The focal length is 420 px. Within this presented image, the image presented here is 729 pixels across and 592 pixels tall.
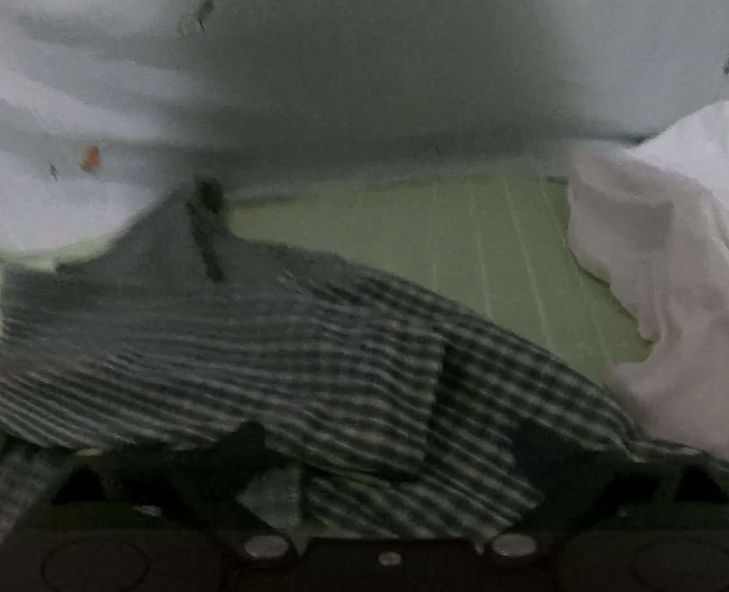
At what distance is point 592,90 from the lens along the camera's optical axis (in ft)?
1.164

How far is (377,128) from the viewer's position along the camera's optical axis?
41.7 centimetres

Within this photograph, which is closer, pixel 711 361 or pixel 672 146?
pixel 711 361

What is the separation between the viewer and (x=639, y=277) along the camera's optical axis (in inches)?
9.51

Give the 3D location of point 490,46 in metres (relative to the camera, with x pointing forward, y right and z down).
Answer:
(0.343, 0.116, -0.244)

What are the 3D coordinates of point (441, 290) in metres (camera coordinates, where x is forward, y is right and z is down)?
(0.307, 0.056, -0.004)

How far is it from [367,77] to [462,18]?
0.110 m

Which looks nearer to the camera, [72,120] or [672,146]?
[672,146]

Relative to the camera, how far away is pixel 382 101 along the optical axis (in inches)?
15.58

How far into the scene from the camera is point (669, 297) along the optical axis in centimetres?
18.9

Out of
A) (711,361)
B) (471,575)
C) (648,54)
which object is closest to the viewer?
(471,575)

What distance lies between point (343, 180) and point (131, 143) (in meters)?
0.272

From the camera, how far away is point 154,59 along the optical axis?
1.180 feet

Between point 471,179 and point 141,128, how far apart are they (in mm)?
387

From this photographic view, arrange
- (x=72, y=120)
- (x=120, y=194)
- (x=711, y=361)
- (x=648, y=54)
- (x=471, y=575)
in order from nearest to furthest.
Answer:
(x=471, y=575)
(x=711, y=361)
(x=648, y=54)
(x=72, y=120)
(x=120, y=194)

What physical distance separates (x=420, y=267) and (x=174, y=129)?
0.328 meters

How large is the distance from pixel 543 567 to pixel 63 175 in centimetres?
65.1

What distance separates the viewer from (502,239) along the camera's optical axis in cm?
34.6

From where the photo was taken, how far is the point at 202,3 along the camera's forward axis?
0.318m

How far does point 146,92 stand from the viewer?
38.9 centimetres

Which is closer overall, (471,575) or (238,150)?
(471,575)

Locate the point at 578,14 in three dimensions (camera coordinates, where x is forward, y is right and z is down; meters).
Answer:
(0.303, 0.199, -0.280)
